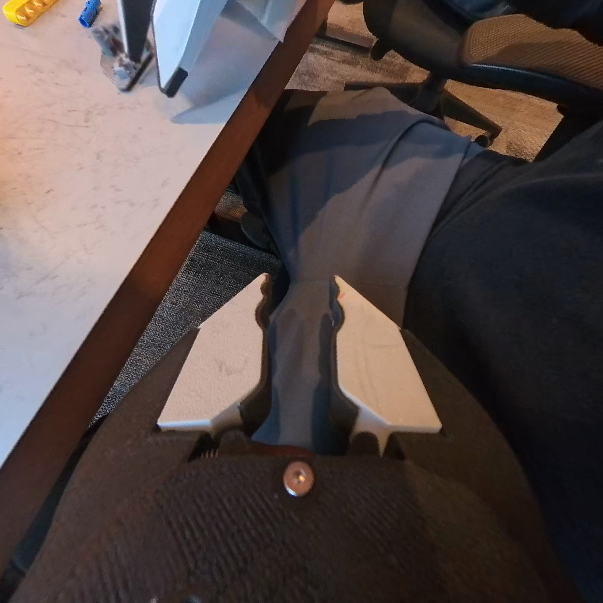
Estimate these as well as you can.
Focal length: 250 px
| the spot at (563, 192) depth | 125 mm. |
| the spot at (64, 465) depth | 106 mm. |
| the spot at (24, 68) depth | 145 mm. |
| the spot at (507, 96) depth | 1189 mm. |
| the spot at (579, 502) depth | 91 mm. |
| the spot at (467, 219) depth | 171 mm. |
